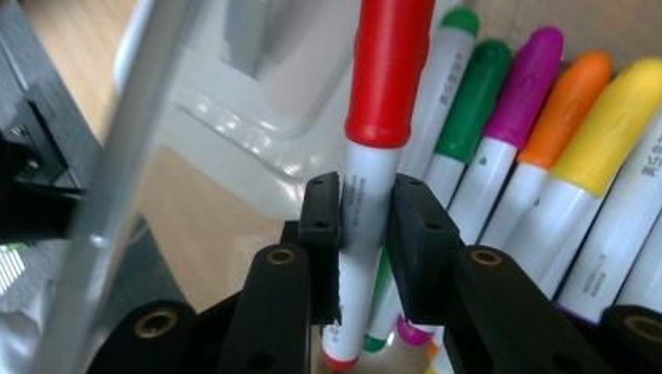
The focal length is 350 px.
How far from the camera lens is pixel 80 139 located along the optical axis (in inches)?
46.50

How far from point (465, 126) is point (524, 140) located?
0.076 ft

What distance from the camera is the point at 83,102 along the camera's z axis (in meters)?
0.237

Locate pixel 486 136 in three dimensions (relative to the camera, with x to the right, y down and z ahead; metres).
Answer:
(0.060, -0.020, 0.135)

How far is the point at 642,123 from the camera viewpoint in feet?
0.365

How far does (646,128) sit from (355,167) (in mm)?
108

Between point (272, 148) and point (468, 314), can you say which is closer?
point (468, 314)

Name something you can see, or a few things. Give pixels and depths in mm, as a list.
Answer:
- red-capped marker (374, 179): 91 mm

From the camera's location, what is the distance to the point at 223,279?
194 millimetres

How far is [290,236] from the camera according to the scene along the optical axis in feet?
0.290

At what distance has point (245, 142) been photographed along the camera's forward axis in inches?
7.44

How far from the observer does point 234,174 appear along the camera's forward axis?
191 mm

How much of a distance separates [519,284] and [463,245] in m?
0.015

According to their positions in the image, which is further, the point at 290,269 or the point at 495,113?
the point at 495,113

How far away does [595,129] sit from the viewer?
0.377ft

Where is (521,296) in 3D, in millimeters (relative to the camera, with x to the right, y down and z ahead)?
(33, 19, 59)

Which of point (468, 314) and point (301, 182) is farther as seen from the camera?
point (301, 182)

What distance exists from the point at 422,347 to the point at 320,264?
0.109 meters
